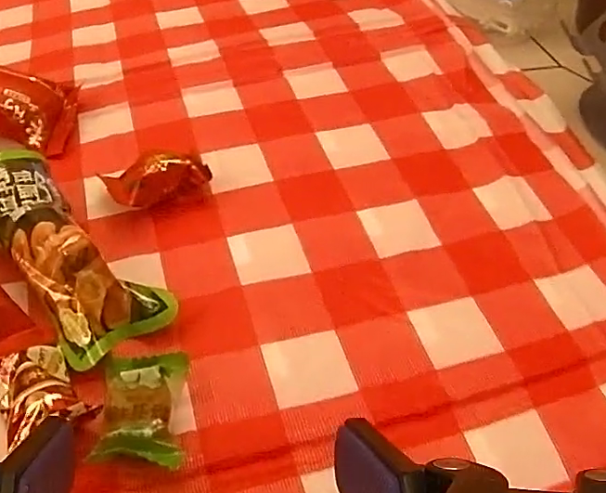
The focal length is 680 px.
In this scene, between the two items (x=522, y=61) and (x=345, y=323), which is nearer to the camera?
(x=345, y=323)

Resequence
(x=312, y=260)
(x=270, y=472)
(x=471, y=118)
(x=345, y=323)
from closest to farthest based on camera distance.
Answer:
(x=270, y=472), (x=345, y=323), (x=312, y=260), (x=471, y=118)

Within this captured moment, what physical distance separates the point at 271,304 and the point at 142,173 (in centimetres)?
8.0

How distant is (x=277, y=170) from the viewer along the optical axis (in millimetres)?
308

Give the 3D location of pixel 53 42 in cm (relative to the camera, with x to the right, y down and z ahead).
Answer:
(-15.4, -13.0, 40.3)

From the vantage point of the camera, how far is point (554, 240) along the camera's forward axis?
278 mm

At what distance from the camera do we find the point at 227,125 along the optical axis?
33.0 centimetres

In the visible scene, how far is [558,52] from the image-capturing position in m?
0.40

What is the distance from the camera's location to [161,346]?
240mm

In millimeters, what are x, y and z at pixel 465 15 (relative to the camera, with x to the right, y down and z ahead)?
(103, -142, 405)

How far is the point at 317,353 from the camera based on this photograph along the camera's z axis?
9.39 inches

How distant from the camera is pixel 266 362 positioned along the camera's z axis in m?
0.24

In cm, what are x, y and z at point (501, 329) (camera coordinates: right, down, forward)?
(7.3, 2.9, 24.6)

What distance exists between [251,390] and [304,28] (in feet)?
0.80

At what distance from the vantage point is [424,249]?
274mm

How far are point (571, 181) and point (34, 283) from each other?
9.18 inches

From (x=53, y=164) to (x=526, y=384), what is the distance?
23.0cm

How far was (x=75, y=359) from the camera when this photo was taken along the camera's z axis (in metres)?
0.22

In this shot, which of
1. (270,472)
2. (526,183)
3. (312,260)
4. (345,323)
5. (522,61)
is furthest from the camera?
(522,61)

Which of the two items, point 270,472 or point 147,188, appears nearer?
point 270,472

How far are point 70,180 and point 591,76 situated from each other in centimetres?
29.4

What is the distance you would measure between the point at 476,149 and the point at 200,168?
12.9 cm
